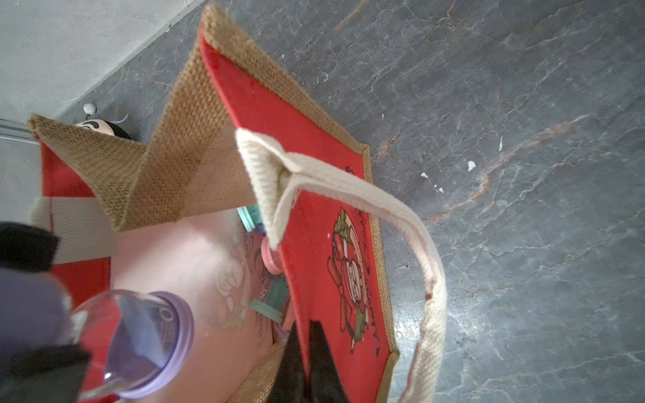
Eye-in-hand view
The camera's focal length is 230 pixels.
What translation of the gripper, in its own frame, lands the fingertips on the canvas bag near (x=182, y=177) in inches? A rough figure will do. 3 inches to the left, 2 inches up and 2 inches forward in the hand's frame.
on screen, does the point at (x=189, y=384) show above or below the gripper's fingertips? In the picture, the point at (x=189, y=384) is below the gripper's fingertips.
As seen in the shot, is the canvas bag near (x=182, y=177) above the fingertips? Yes.
